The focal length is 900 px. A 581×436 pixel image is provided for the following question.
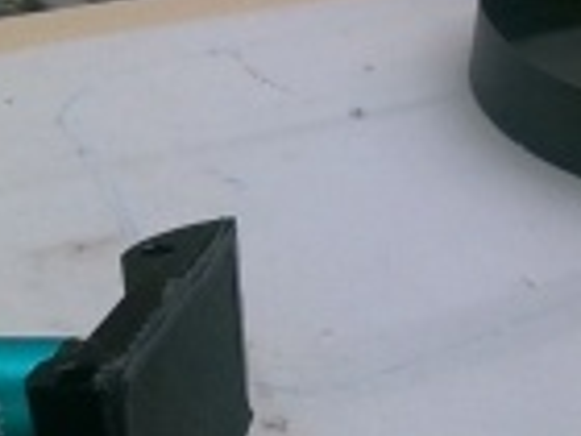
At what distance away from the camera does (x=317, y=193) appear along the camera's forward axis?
28.4 cm

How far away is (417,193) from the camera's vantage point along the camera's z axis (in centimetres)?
28.3

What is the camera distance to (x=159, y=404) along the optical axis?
0.272 feet

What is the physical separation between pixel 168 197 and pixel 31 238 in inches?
1.61

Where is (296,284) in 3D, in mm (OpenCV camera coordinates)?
(3, 18, 250)

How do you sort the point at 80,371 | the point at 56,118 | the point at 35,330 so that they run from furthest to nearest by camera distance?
the point at 56,118 > the point at 35,330 > the point at 80,371

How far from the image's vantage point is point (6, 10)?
178.7 cm

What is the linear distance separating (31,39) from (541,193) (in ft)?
0.682

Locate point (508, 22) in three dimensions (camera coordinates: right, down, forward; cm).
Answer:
(8.9, -7.9, 36.0)

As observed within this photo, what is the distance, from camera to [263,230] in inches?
10.61

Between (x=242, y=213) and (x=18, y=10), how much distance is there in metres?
1.633

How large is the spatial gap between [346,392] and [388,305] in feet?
0.111

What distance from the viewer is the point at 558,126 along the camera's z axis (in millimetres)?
285

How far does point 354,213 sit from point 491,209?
43mm

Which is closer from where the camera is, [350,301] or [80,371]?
[80,371]

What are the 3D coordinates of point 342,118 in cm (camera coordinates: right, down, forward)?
(2.0, -3.5, 32.1)

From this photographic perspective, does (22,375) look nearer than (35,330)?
Yes

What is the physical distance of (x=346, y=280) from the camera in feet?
0.824

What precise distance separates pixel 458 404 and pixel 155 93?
0.577 ft

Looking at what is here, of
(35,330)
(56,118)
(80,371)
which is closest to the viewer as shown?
(80,371)

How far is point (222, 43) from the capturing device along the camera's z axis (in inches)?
14.52

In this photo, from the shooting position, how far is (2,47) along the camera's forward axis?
0.367 metres

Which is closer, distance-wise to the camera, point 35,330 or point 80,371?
point 80,371
